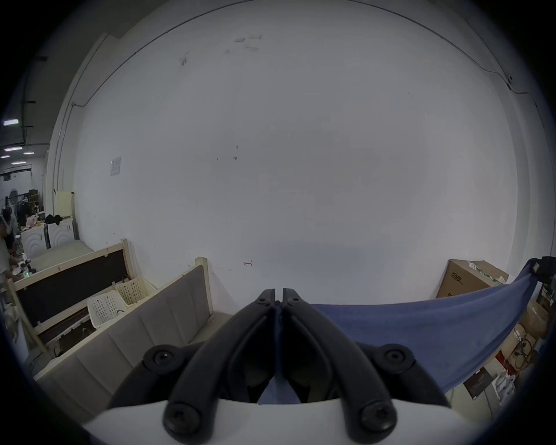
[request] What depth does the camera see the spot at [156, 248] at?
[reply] approx. 96.5 centimeters
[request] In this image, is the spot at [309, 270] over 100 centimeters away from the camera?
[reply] no
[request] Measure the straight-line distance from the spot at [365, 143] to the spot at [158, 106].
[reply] approx. 137.4 centimeters
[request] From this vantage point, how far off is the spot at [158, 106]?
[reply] approx. 78.3 centimeters
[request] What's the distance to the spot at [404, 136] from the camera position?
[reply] approx. 60.0 centimeters
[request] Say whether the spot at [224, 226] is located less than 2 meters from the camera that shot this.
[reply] yes
